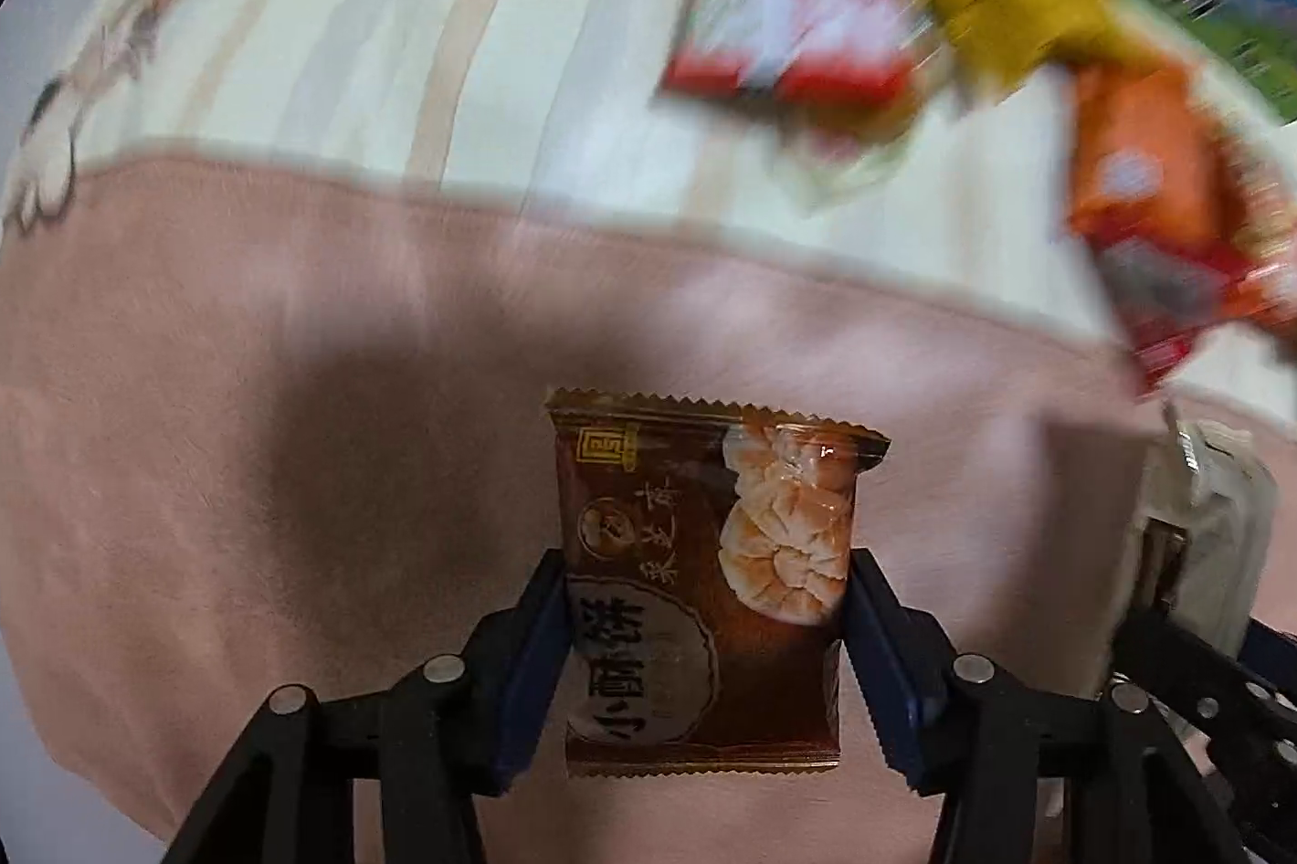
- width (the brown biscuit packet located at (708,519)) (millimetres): 51
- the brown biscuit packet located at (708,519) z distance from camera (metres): 0.096
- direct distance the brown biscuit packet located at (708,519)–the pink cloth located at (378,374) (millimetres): 96
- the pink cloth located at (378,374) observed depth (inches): 5.1
